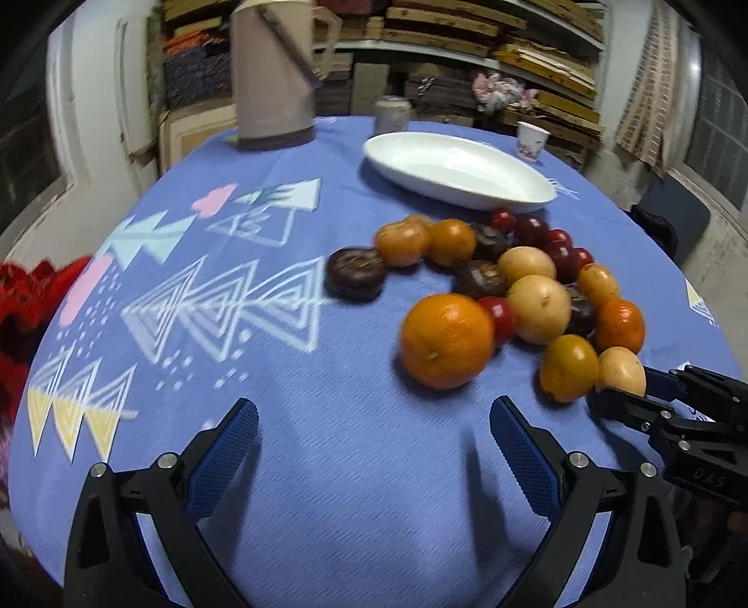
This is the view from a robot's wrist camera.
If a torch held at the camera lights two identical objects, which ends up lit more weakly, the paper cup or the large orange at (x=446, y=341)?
the paper cup
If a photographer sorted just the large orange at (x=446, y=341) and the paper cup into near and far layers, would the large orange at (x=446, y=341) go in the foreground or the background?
the foreground
